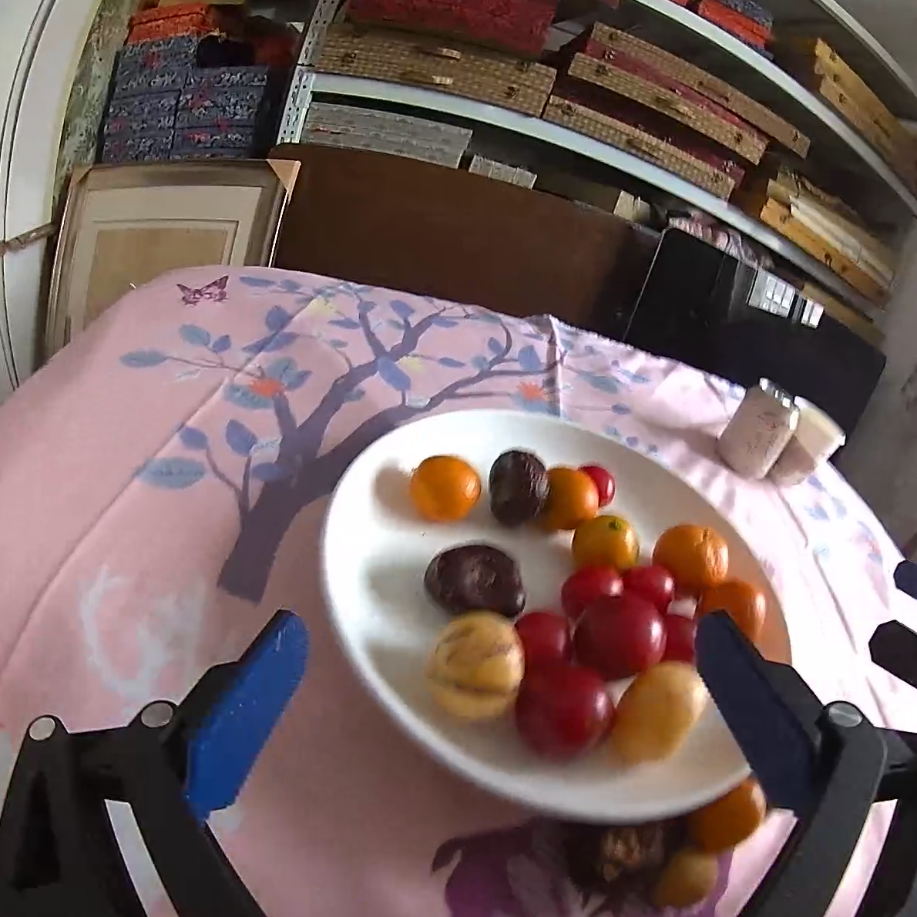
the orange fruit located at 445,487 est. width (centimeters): 4
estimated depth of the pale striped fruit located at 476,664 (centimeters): 16
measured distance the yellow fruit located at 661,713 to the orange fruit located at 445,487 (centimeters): 15
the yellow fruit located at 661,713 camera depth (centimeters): 16
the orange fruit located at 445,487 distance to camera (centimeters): 24
